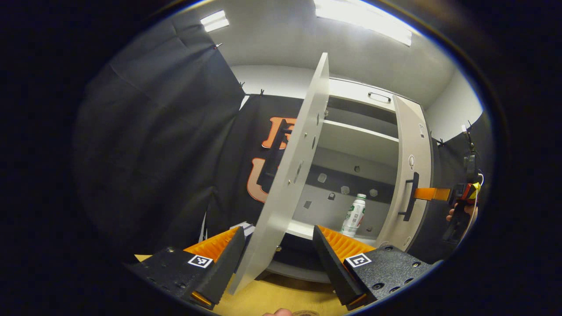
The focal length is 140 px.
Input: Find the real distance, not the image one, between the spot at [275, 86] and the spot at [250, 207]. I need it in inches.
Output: 70.2 in
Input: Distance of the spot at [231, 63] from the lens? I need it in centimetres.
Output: 217.5 cm
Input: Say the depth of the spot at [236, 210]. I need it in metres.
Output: 0.952 m
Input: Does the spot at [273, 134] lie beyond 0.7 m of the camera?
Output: yep
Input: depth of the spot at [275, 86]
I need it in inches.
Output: 68.6 in
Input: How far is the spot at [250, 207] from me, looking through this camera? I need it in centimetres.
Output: 93.4 cm
